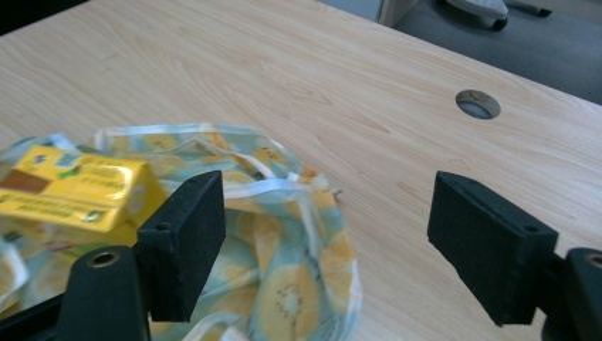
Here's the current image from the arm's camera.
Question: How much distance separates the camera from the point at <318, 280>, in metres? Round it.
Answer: The point at <318, 280> sits about 0.21 m away.

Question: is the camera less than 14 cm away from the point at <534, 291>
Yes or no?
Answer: yes

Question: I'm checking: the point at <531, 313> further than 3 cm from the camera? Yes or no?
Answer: yes

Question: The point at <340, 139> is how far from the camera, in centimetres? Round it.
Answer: 31 cm, roughly.

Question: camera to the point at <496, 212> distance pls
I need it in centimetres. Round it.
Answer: 7 cm, roughly.

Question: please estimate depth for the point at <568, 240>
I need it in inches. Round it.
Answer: Estimated at 10 in.

